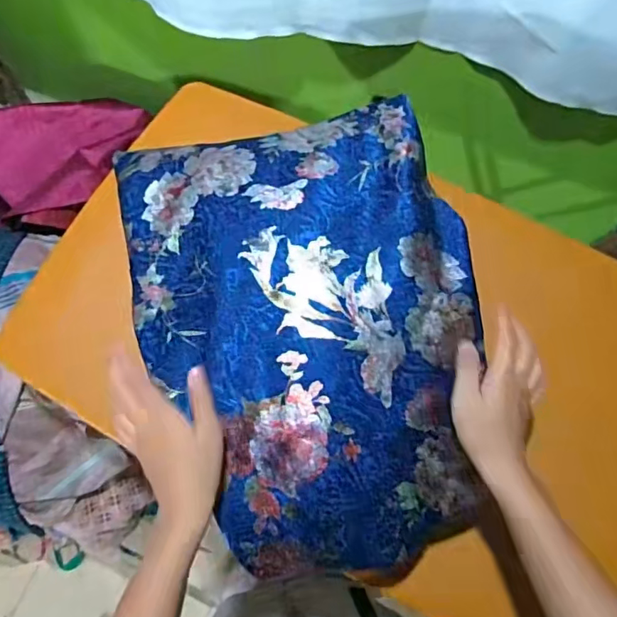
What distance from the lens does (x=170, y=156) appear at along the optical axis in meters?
0.564

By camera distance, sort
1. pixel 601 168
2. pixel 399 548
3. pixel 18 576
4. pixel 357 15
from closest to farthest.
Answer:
1. pixel 399 548
2. pixel 357 15
3. pixel 601 168
4. pixel 18 576

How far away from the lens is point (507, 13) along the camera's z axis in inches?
30.18

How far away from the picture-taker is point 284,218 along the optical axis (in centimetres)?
50.3

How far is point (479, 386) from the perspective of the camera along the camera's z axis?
44.9 centimetres

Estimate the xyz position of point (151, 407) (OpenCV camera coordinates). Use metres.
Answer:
(-0.130, 0.079, 0.419)

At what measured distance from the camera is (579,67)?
2.615 ft

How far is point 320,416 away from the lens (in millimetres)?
448

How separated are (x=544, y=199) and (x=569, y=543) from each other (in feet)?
2.914

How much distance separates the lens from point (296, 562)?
1.512ft

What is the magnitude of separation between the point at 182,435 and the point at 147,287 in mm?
163

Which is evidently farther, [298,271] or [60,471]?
[60,471]

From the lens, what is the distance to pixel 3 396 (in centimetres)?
73.6

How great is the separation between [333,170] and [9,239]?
0.668m

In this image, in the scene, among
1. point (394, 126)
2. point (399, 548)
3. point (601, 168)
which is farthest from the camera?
point (601, 168)

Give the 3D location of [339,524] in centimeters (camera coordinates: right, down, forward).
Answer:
(2.5, 18.1, 45.4)

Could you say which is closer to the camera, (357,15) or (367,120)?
(367,120)

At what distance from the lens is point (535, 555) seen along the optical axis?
41.8 centimetres

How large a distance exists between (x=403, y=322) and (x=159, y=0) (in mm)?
743

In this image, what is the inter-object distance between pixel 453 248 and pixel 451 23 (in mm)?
494

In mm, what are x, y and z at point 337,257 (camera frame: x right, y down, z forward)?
(26, -51, 496)

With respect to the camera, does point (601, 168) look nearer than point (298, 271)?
No

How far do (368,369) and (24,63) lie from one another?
148.6cm
